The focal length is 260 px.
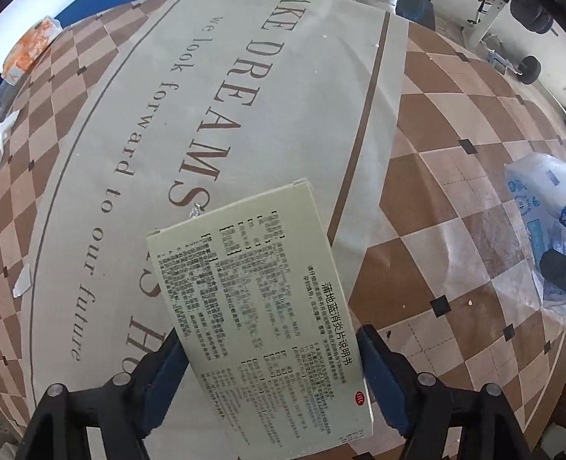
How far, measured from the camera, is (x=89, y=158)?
0.233 m

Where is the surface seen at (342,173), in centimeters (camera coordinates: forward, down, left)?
(21.8, -5.0, -5.2)

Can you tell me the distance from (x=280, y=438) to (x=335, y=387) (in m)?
0.060

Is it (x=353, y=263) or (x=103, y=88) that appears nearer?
(x=353, y=263)

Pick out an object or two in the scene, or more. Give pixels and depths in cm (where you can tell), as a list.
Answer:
- orange packet [29, 50]
- flat pale medicine box [258, 308]: 15.8 cm
- white paper scrap [23, 281]

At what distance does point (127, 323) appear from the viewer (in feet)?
0.662

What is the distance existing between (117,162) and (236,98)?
144 mm

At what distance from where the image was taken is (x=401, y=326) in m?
0.196

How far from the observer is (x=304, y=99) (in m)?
0.231

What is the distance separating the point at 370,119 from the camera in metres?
0.226

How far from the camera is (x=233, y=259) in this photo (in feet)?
0.521

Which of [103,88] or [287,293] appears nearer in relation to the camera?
[287,293]

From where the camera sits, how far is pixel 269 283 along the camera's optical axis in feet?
0.524

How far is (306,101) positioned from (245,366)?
235mm

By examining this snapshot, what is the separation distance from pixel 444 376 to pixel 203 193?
290 mm

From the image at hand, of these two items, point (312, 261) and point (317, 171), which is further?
point (317, 171)

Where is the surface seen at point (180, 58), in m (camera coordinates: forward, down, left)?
(0.255, -0.223, 0.127)

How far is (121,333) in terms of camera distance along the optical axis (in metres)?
0.200
